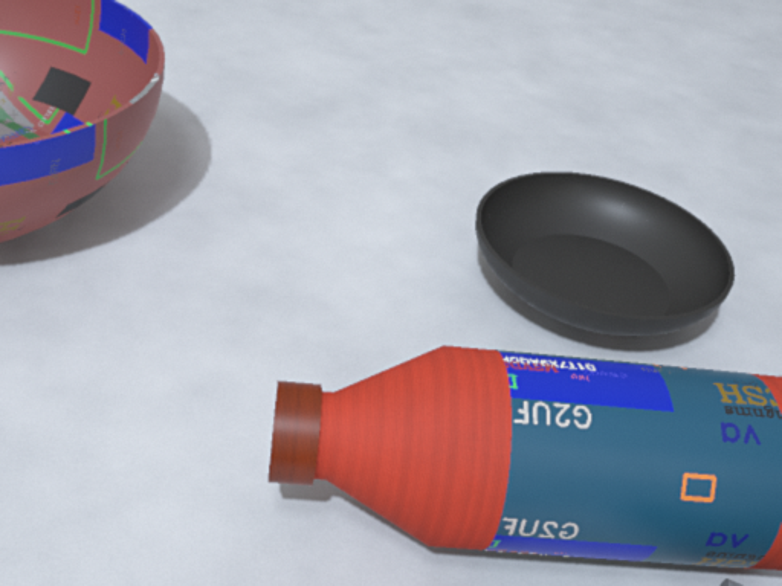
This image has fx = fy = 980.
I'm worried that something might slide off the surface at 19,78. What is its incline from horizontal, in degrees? about 49°
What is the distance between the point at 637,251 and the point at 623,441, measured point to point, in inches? about 7.4 inches
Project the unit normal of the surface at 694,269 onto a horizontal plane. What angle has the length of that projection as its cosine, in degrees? about 48°
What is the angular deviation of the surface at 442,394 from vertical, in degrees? about 58°
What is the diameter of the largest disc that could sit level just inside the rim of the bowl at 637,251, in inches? about 4.1 inches
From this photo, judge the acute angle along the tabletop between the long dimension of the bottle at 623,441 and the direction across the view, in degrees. about 2°
